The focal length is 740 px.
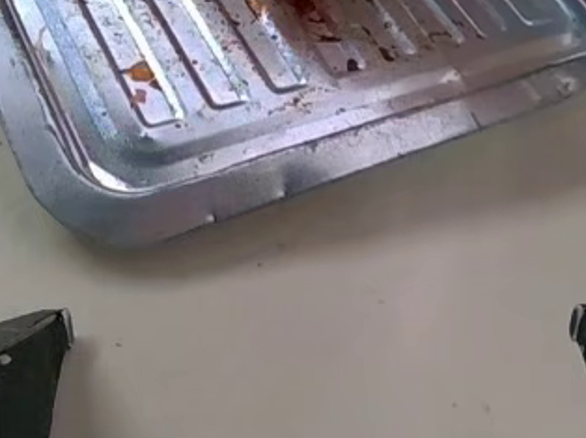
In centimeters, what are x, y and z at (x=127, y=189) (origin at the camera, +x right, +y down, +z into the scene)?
(-2.6, -0.5, 11.4)

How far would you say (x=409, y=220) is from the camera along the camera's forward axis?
135 mm

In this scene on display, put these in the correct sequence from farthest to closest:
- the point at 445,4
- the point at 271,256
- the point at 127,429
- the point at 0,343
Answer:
the point at 445,4 > the point at 271,256 > the point at 127,429 > the point at 0,343

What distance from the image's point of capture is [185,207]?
11.3 centimetres

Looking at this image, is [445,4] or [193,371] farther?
[445,4]

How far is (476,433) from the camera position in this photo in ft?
0.379

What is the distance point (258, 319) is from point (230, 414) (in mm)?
16

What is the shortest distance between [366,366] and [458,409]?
1.7 centimetres

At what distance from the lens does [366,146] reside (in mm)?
129

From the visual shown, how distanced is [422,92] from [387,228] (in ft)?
0.092

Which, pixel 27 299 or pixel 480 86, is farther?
pixel 480 86

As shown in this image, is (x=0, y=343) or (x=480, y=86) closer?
(x=0, y=343)

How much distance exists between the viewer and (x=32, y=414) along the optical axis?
3.25 inches

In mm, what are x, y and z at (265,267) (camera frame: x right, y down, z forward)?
(-5, 8, 121)

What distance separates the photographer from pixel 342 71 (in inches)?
5.56

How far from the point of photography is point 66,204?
10.8 centimetres

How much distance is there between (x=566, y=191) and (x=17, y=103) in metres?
0.105

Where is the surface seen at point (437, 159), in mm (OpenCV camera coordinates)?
(28, -12, 144)

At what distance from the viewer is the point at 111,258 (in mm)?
113

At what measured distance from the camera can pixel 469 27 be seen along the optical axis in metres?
0.157

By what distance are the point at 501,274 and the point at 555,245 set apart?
0.016 metres

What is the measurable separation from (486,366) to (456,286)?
1.5cm

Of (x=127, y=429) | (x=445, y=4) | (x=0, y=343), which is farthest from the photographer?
(x=445, y=4)
